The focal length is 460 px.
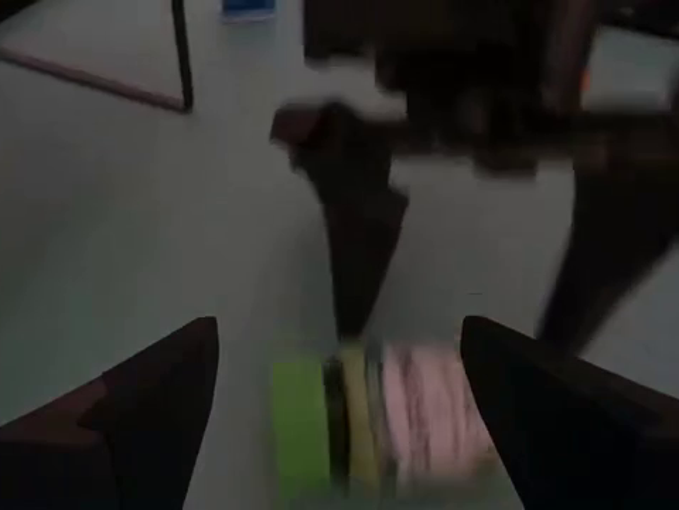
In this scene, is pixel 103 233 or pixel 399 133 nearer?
pixel 399 133

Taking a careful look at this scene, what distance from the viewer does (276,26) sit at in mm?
389

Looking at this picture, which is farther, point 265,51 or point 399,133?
point 265,51

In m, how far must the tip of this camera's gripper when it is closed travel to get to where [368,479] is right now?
0.08

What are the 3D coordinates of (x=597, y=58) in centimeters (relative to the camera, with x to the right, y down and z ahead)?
(21.5, -16.4, 40.1)

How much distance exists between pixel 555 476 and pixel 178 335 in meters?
0.07

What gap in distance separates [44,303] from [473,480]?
20.3cm

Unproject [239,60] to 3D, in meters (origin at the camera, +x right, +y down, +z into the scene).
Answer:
(-0.078, -0.151, 0.351)

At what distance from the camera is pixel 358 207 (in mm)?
199

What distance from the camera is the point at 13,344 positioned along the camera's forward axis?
0.625 feet

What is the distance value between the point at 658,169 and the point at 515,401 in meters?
0.09

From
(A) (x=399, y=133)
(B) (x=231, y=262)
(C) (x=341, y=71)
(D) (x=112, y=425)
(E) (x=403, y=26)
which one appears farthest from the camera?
(C) (x=341, y=71)

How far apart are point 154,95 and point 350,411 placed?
0.26 metres

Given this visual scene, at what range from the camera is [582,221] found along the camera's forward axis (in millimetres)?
146

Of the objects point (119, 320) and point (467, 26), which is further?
point (119, 320)

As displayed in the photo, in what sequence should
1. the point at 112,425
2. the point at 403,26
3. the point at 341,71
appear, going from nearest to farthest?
the point at 112,425 < the point at 403,26 < the point at 341,71

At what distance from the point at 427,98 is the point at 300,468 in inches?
5.47

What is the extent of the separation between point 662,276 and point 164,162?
287 mm

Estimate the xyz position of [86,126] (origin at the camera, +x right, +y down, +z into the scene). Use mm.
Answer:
(-165, -84, 285)

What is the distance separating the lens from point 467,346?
10.6 cm

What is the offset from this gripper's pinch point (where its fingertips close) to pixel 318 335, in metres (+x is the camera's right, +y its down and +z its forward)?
(-0.010, 0.017, 0.103)

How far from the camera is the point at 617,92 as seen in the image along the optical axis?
37.0 cm

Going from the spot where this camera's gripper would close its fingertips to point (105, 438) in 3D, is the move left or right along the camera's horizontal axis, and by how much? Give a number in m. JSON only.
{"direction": "left", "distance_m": 0.030}

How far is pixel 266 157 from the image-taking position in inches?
11.21

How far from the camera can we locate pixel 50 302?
0.20m

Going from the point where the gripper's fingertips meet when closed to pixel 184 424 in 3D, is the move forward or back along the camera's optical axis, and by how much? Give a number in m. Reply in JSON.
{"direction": "back", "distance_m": 0.028}

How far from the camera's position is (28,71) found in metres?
0.32
